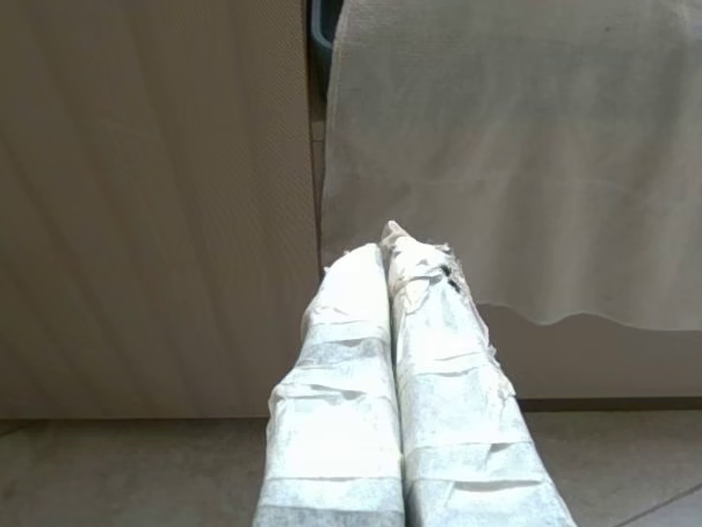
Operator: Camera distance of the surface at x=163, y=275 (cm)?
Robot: approx. 47.6cm
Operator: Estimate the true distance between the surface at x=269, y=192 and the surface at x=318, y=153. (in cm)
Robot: approx. 3.8cm
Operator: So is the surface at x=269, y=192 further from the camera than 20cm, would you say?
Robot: yes
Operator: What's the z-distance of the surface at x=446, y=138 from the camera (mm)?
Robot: approx. 389mm
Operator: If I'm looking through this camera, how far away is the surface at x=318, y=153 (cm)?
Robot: approx. 39.0cm
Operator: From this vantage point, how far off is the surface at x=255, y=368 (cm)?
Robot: approx. 58.7cm
